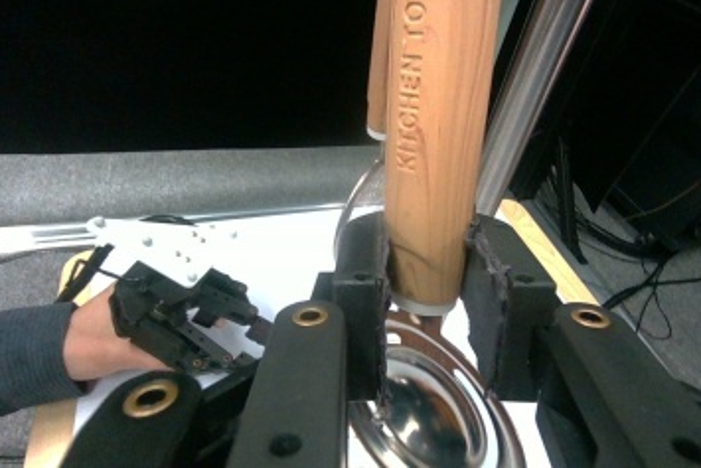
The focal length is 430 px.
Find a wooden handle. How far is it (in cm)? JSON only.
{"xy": [443, 42], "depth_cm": 8.5}
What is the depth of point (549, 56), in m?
0.142
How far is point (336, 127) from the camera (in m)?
1.447
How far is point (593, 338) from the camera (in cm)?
6.6
